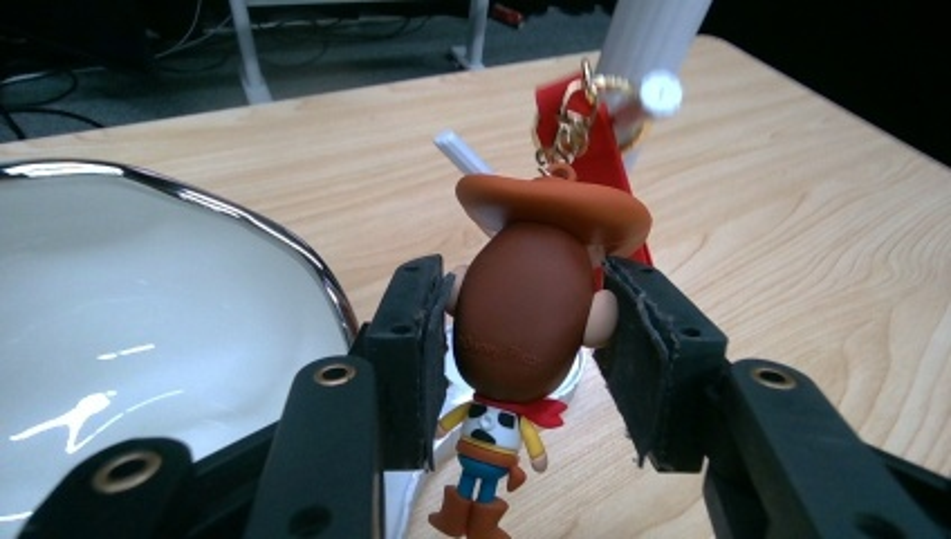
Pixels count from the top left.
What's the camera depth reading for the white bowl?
15.7 cm.
